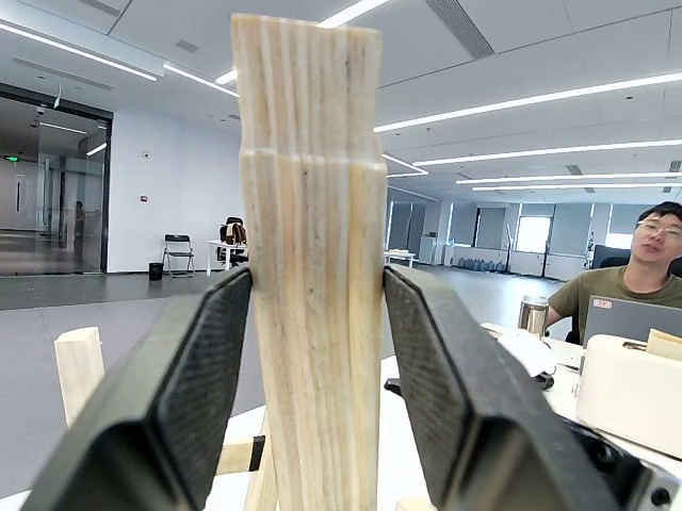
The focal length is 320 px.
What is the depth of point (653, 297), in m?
0.969
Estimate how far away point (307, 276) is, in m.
0.094
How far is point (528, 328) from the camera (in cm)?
96.4
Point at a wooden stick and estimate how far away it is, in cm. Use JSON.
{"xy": [313, 169], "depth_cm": 8.8}
